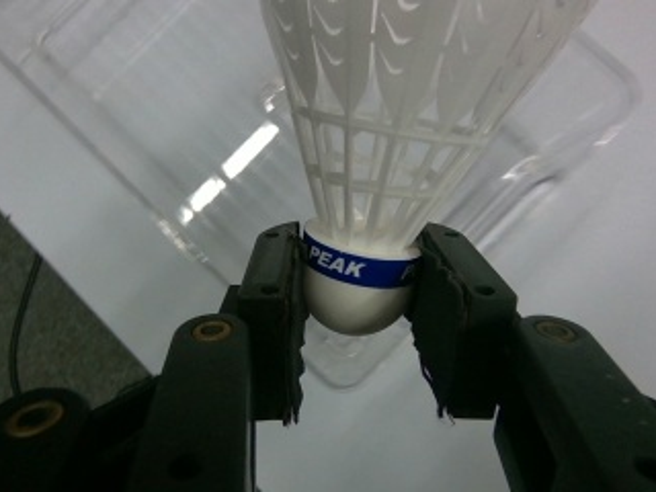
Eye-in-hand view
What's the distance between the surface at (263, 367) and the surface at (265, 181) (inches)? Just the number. 6.8
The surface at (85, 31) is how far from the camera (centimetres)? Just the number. 24.7
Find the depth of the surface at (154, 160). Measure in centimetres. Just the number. 24.1
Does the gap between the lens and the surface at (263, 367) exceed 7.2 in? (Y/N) N
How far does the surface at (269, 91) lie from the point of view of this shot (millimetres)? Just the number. 242
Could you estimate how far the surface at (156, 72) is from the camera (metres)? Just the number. 0.245
